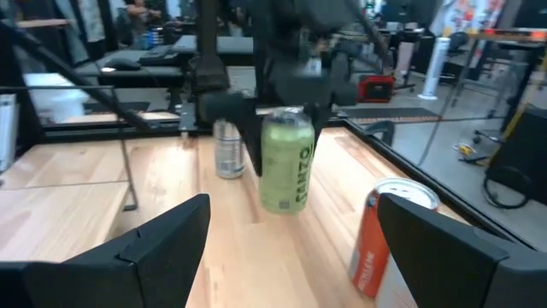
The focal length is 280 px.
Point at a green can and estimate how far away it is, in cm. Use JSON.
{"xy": [287, 127], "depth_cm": 31.4}
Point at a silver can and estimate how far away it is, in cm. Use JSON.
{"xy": [228, 142], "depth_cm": 46.6}
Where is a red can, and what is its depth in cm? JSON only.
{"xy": [371, 251], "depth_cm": 26.8}
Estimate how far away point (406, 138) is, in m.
2.797
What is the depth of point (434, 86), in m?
4.161
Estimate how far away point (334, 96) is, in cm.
32.8
